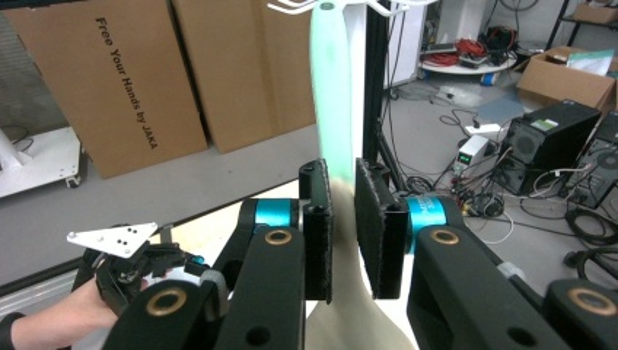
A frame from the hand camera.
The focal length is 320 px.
Of the surface at [491, 133] and the surface at [531, 124], the lower depth value goes to the surface at [531, 124].
The estimated depth of the surface at [340, 241] from the camera is 0.1 metres.
Comparing the surface at [40, 56] with the surface at [299, 248], the nearer to the camera is the surface at [299, 248].
Comparing the surface at [557, 26] with the surface at [602, 155], the object at greater depth is the surface at [557, 26].
The real-world distance between the surface at [40, 56] and the surface at [491, 133] is approximately 2.3 metres.
